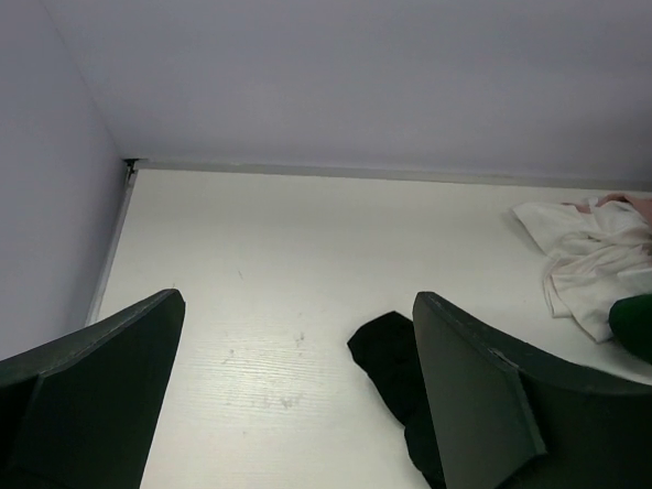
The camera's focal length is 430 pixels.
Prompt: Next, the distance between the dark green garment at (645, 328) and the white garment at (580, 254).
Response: 148 mm

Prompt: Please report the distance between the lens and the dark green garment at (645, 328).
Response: 548 mm

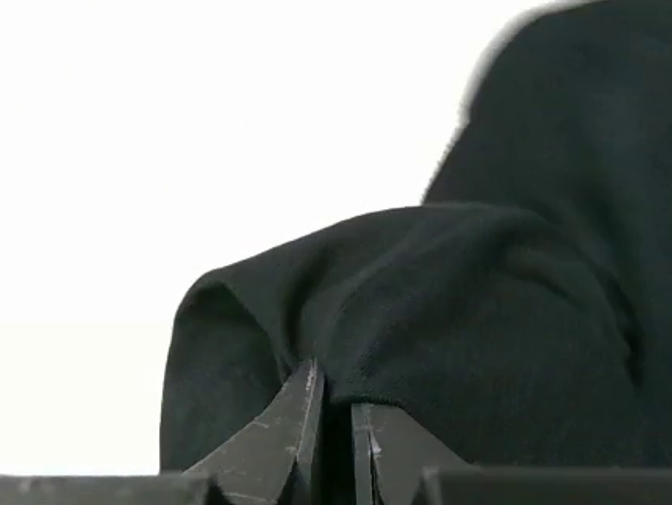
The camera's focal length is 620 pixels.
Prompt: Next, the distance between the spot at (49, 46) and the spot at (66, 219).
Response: 151 mm

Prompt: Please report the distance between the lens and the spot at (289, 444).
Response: 92 mm

